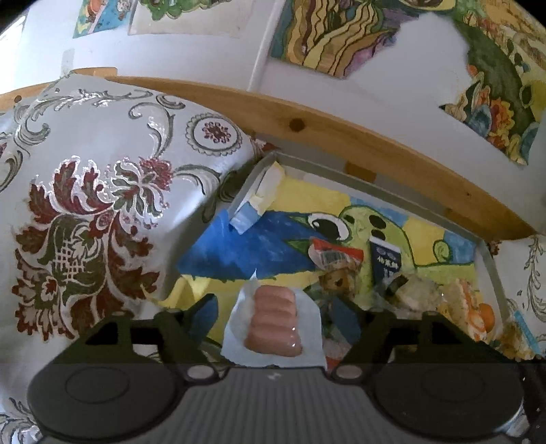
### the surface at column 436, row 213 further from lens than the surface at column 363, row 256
yes

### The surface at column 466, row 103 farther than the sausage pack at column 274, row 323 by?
13.2 cm

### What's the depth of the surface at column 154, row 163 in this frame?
21.5 cm

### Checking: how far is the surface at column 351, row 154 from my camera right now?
33.0 cm

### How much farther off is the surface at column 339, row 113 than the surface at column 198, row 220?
13.4 cm

